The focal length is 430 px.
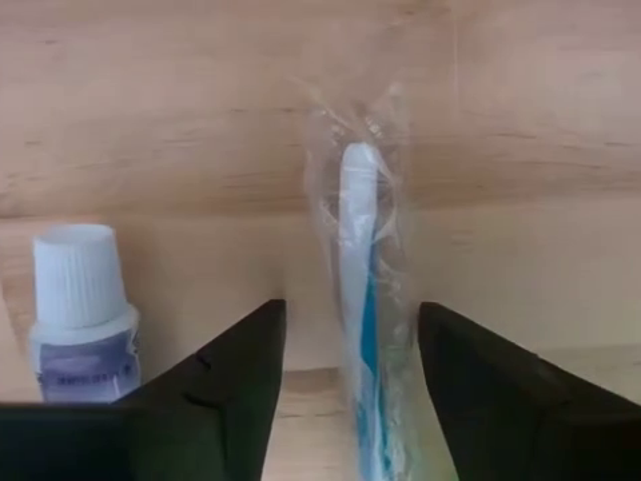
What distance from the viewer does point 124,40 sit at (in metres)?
0.089

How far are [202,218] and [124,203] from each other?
0.058 ft

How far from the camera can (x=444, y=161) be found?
99 mm

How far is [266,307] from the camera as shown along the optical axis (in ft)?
0.320

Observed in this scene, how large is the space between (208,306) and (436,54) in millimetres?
78

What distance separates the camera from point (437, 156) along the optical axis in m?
0.099

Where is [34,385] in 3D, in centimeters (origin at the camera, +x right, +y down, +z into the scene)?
(-7.4, 3.7, 11.0)

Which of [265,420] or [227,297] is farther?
[227,297]

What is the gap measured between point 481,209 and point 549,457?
2.34 inches

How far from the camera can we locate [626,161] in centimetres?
10.1

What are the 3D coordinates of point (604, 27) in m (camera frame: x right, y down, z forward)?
(0.061, -0.046, 0.092)

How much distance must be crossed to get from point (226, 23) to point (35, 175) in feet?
0.177

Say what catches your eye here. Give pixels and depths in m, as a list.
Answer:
- wrapped toothbrush (362,269): 0.102 m
- small tube (80,321): 0.086 m

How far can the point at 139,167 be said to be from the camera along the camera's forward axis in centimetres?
9.6

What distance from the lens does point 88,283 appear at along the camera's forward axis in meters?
0.085

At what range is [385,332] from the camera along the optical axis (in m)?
0.109
